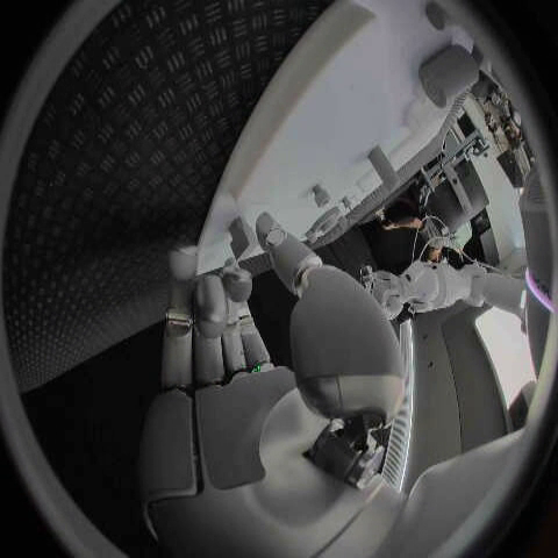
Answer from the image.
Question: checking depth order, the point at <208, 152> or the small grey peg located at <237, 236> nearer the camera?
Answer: The point at <208, 152>

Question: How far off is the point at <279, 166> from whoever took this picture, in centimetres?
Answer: 8.0 cm

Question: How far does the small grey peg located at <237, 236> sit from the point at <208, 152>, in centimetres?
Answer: 6.0 cm

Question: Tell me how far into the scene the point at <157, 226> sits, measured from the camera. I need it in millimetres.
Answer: 82 mm

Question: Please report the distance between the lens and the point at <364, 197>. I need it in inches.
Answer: 12.8 in

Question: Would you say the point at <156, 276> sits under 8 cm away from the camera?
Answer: No

